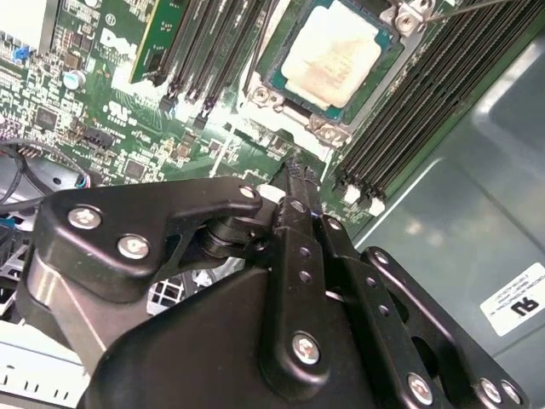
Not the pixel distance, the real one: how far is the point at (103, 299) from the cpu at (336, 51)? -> 16.3 cm
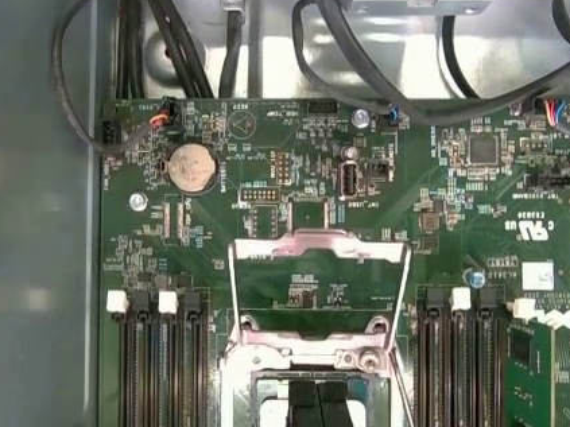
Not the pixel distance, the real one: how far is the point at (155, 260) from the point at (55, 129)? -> 6.8 cm
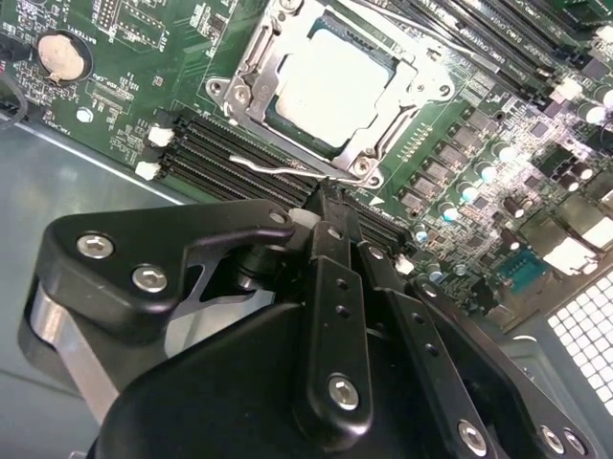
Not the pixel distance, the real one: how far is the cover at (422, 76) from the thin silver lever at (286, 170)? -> 8.0 cm
